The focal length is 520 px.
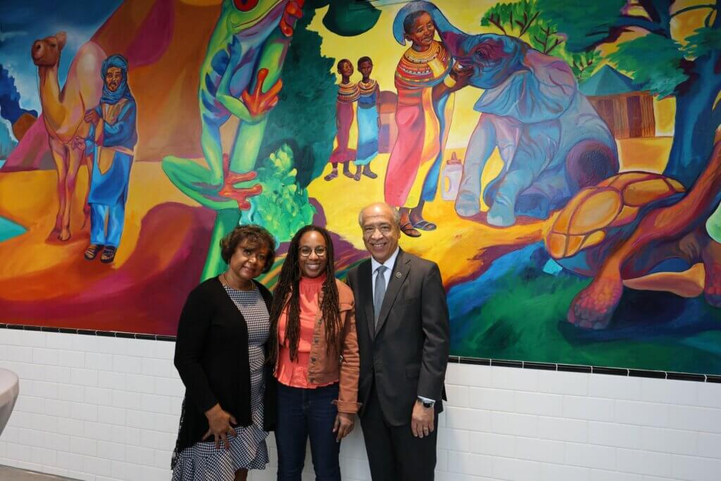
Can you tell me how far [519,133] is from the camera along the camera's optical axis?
2.69 metres

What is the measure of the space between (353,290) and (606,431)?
141 cm

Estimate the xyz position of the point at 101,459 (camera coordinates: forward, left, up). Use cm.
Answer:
(350, 174, -146)

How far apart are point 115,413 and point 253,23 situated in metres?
2.67

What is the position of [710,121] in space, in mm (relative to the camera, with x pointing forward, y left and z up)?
(2438, -1629, 555)

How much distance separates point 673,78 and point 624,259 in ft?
2.90

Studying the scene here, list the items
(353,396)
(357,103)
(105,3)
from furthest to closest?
(105,3) > (357,103) > (353,396)

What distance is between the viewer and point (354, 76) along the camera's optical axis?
2994 mm

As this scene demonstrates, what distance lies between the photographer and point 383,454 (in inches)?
98.3

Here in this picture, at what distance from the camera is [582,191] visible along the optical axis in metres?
2.60

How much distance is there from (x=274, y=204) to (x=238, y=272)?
0.70 metres

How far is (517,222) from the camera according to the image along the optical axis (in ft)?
8.83

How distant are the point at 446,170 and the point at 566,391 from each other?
1.28 m

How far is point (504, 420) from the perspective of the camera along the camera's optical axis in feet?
8.89

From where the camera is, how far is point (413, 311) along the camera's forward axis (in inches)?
95.3

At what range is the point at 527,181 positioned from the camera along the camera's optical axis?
268 centimetres

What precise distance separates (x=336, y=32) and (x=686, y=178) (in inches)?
78.3

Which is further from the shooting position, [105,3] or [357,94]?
[105,3]

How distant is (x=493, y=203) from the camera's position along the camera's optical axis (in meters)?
2.73

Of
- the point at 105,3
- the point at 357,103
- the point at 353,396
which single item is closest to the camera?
the point at 353,396

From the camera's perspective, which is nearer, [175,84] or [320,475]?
[320,475]

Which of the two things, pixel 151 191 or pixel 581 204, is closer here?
pixel 581 204

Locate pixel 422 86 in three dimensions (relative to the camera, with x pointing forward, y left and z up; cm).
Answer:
(286, -34, 84)
